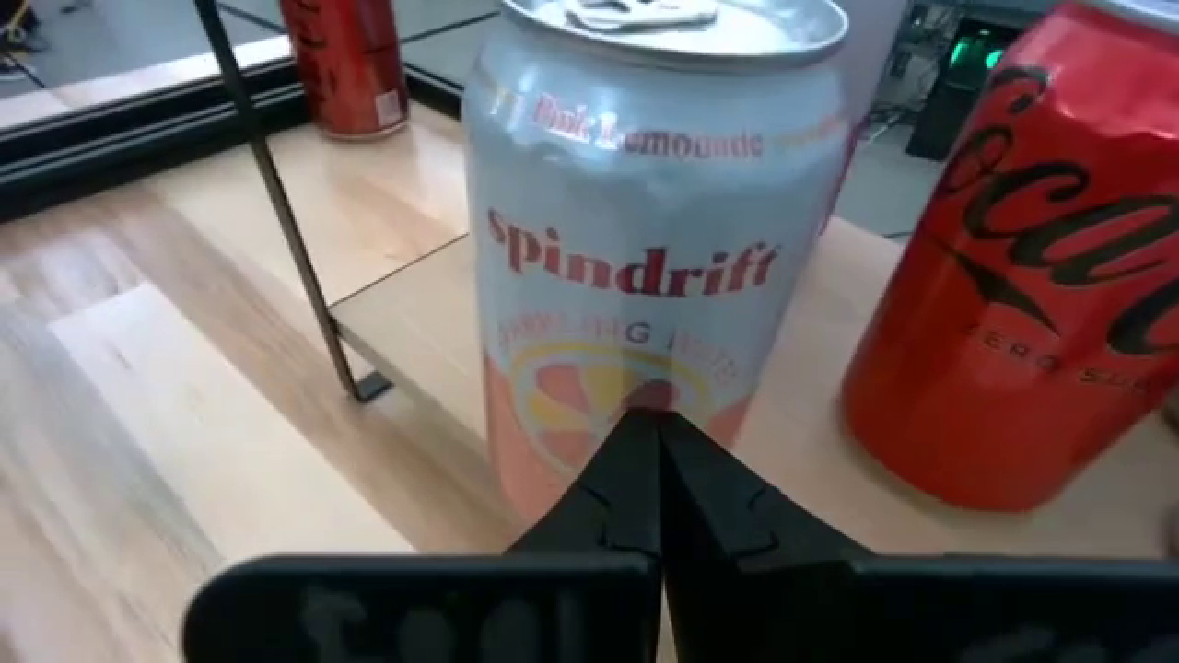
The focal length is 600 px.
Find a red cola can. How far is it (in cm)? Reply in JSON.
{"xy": [345, 45], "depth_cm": 36.0}
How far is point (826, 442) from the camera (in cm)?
18.4
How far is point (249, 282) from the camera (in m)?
0.296
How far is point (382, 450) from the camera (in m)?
0.229
